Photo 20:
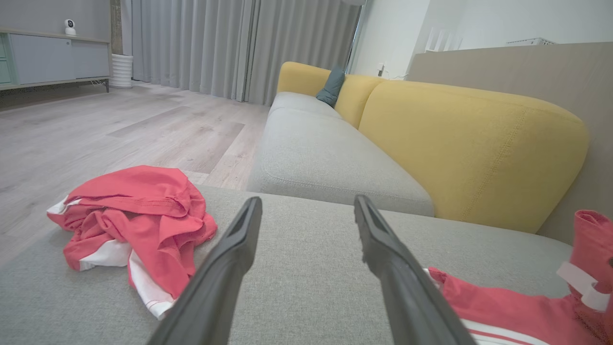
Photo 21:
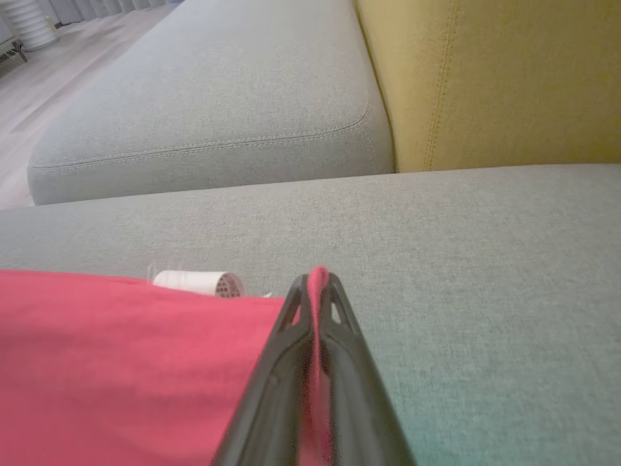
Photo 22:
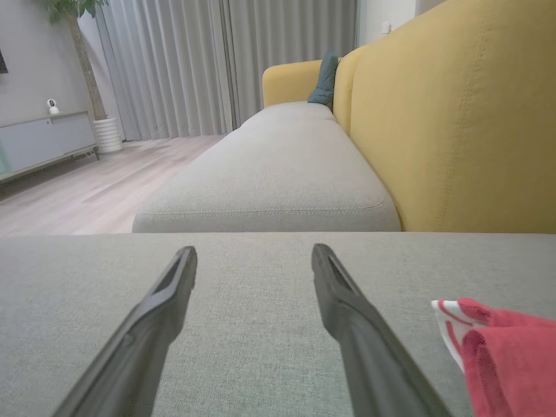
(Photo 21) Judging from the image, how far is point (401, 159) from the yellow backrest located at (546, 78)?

0.186 metres

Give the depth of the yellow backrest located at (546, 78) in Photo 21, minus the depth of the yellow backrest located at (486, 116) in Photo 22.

-0.111 metres

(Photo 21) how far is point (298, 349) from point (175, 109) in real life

0.480 metres

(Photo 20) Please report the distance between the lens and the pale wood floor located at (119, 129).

1.543 metres

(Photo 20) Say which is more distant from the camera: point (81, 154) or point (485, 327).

point (81, 154)

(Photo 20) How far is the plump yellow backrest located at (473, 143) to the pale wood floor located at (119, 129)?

1.966 metres

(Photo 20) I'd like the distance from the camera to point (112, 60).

2.462 metres

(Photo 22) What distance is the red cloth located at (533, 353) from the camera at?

0.138 metres

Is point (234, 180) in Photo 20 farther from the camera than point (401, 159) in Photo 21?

yep

